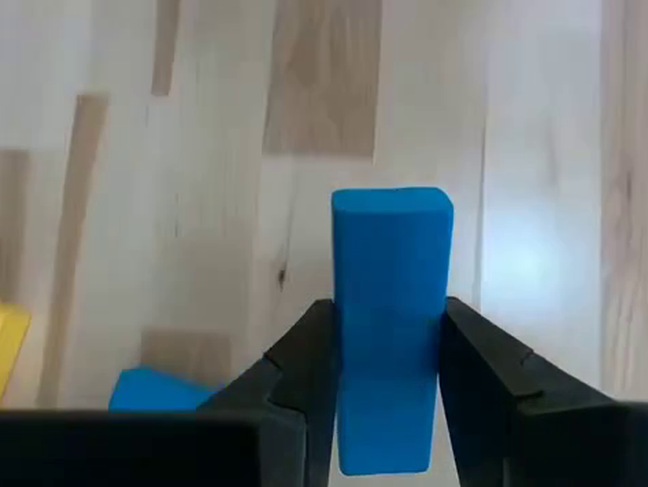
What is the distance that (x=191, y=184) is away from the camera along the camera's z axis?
0.190 m

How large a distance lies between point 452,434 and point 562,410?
0.109ft

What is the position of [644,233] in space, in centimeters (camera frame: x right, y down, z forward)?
(11.9, -0.4, 16.2)

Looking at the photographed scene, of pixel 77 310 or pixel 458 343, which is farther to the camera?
pixel 77 310

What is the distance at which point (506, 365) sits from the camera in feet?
0.232

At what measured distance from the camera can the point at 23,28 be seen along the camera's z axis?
21.1 centimetres

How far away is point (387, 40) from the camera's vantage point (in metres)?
0.185

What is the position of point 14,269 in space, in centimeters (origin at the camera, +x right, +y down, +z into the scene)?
(-13.5, 1.1, 19.6)

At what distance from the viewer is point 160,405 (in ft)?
0.540

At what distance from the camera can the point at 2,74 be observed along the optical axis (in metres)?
0.209

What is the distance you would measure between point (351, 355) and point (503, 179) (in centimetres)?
11.0

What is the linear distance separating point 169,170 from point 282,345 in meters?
0.135

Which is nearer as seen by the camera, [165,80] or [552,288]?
[552,288]

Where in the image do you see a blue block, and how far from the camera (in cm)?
(389, 290), 9.2 cm

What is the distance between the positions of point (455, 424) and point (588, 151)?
0.134 metres

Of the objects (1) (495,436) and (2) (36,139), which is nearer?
(1) (495,436)

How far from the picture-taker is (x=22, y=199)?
0.200 meters

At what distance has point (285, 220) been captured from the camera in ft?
0.597
